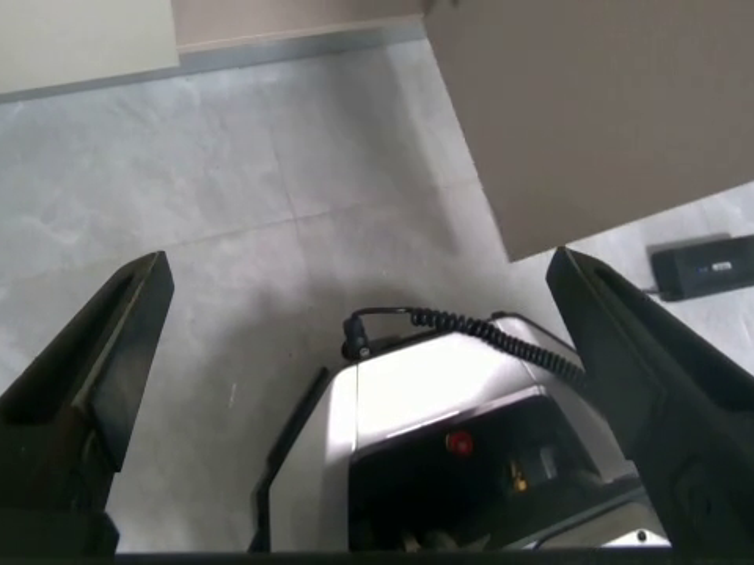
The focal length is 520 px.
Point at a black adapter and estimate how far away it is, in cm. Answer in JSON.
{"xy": [712, 262], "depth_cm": 87.5}
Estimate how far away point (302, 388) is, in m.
0.756
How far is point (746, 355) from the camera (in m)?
0.899
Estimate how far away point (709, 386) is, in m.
0.096
